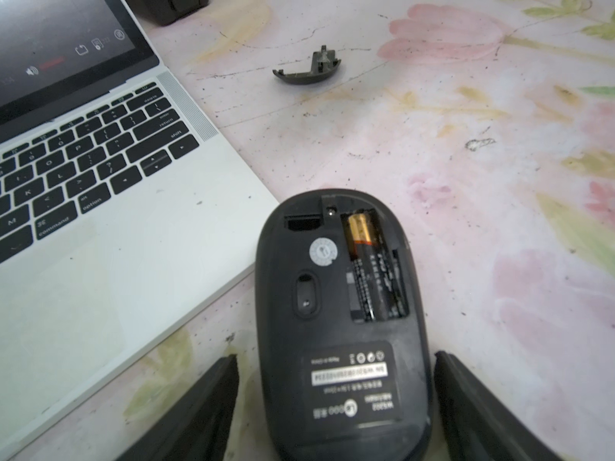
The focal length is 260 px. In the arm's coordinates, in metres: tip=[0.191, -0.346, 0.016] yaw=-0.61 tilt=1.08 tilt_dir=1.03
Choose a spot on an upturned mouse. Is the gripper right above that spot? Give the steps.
Upturned mouse: pixel (338, 310)
Going straight down, the gripper lands at: (336, 370)
Gap right in the image ≈ 0.003 m
Gap up in the image ≈ 0.015 m
Image right, in the arm's axes = (cos(yaw), sin(yaw)) = (cos(-0.61), sin(-0.61)) = (0.820, -0.573)
Image up, in the arm's axes = (-sin(yaw), cos(yaw)) = (0.573, 0.820)
Move = gap right × image right + gap up × image up = 0.003 × (0.820, -0.573) + 0.015 × (0.573, 0.820) = (0.011, 0.011) m
Goal = tip + move = (0.191, -0.346) + (0.011, 0.011) = (0.202, -0.335) m
Length of the move = √(0.011² + 0.011²) = 0.016 m
Lined up (within 0.02 m)? 0.016 < 0.02, so yes
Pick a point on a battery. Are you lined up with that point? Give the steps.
Battery: pixel (371, 271)
Going straight down, the gripper lands at: (336, 370)
Gap right in the image ≈ 0.014 m
Gap up in the image ≈ 0.028 m
Image right, in the arm's axes = (cos(yaw), sin(yaw)) = (cos(-0.61), sin(-0.61)) = (0.820, -0.573)
Image up, in the arm's axes = (-sin(yaw), cos(yaw)) = (0.573, 0.820)
Move = gap right × image right + gap up × image up = 0.014 × (0.820, -0.573) + 0.028 × (0.573, 0.820) = (0.028, 0.015) m
Goal = tip + move = (0.191, -0.346) + (0.028, 0.015) = (0.219, -0.331) m
Length of the move = √(0.028² + 0.015²) = 0.032 m
Lined up (within 0.02 m)? 0.032 ≥ 0.02, so no
